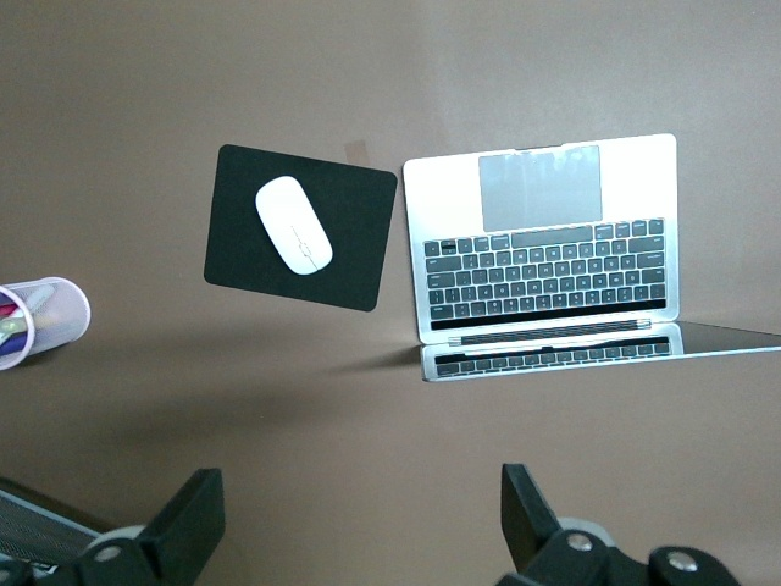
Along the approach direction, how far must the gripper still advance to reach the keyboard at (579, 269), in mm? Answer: 383 mm
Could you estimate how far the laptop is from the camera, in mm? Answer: 538 mm
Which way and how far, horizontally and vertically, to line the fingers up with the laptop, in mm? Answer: right 180 mm, up 84 mm
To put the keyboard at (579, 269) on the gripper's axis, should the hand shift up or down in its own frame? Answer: up
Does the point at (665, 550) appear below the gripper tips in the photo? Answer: yes
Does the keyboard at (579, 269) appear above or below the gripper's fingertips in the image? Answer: above
